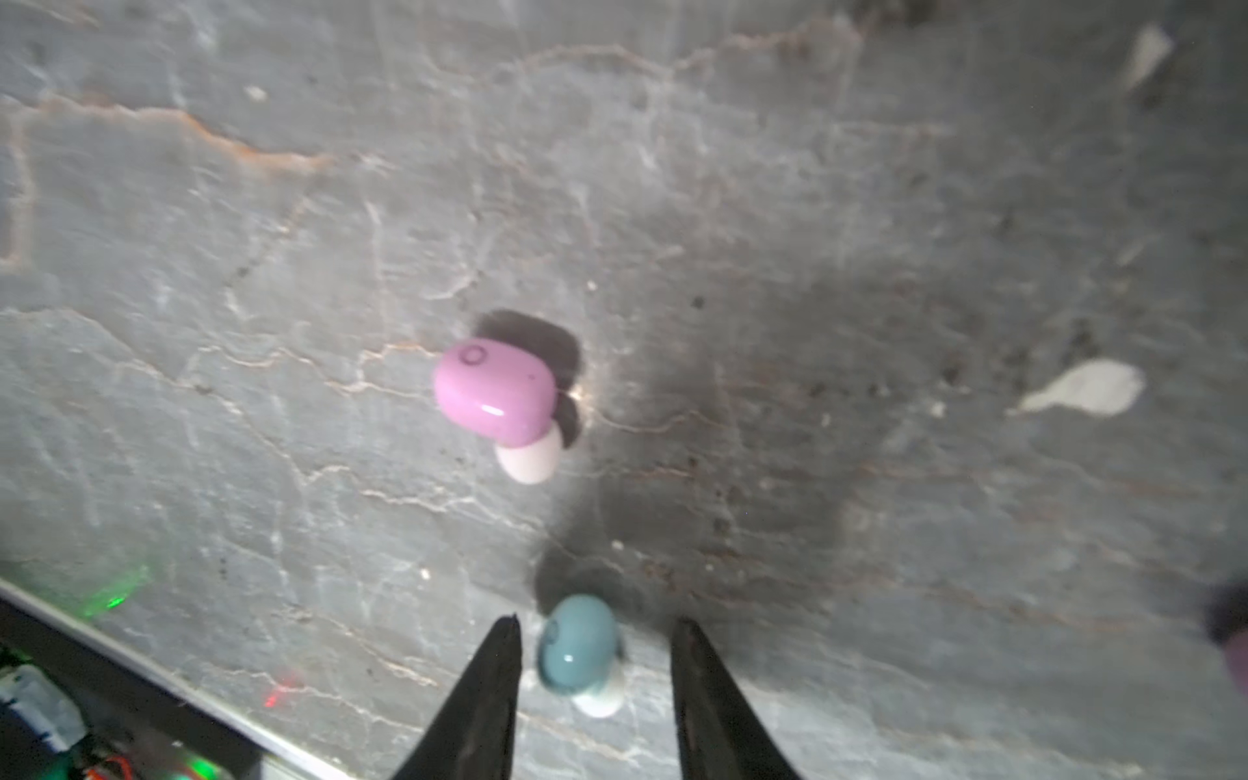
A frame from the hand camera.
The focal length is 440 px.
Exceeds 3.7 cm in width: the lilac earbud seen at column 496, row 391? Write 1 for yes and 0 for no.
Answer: 0
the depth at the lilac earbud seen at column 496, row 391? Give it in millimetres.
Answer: 71 mm.
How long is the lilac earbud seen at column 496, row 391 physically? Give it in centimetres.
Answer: It comes to about 2.5 cm.
